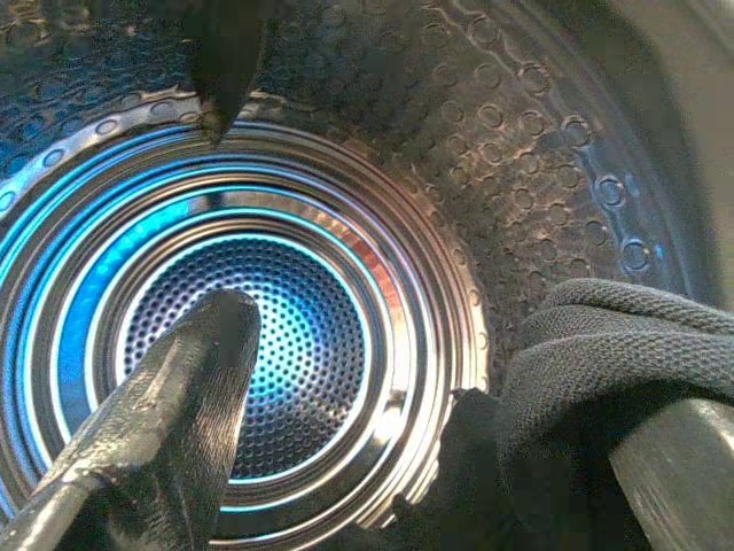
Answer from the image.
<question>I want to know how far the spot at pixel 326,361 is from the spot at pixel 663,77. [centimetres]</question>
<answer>I'd say 52.1 centimetres.</answer>
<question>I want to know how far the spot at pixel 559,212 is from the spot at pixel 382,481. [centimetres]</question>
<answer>I'd say 40.9 centimetres.</answer>
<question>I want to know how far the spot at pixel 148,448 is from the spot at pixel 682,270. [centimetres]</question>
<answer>I'd say 33.2 centimetres.</answer>
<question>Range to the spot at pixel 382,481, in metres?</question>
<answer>About 0.609 metres from the camera.</answer>
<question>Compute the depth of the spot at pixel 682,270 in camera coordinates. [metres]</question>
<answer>Close to 0.297 metres.</answer>
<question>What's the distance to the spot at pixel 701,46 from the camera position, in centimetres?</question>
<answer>Roughly 21.5 centimetres from the viewpoint.</answer>
